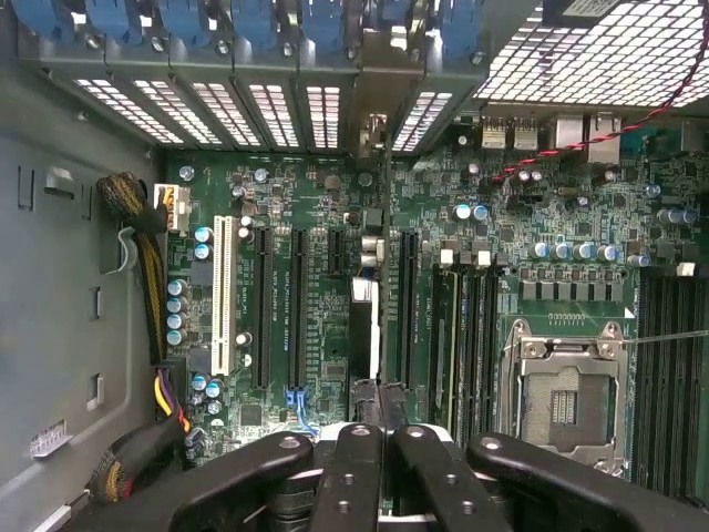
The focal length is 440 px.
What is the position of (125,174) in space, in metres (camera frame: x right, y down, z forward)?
(-0.096, -0.041, 0.182)

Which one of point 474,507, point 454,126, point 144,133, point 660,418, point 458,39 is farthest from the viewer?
point 660,418

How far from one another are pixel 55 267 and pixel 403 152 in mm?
172

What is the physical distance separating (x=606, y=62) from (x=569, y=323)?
142 millimetres

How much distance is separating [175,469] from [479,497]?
0.192 m

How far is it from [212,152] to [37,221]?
0.367 feet

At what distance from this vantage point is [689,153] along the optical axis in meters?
0.255

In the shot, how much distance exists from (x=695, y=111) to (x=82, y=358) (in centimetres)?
31.0

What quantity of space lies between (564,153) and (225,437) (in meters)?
0.245

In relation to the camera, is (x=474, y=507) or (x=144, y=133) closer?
(x=474, y=507)

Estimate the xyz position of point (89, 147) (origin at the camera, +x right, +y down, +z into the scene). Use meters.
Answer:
(-0.108, -0.051, 0.177)

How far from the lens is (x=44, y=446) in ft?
0.509

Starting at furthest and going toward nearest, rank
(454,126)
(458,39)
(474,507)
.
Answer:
1. (454,126)
2. (458,39)
3. (474,507)

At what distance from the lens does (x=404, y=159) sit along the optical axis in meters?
0.249

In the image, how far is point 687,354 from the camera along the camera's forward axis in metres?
0.257

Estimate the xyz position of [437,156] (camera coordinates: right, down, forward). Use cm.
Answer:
(4.8, -6.6, 24.9)

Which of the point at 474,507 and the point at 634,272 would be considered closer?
the point at 474,507

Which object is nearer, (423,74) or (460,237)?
(423,74)

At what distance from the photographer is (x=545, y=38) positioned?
154 millimetres

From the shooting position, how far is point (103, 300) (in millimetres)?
193

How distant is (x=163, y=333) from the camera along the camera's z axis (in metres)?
0.240

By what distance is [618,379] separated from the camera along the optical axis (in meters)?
0.254

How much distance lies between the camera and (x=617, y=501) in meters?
0.079
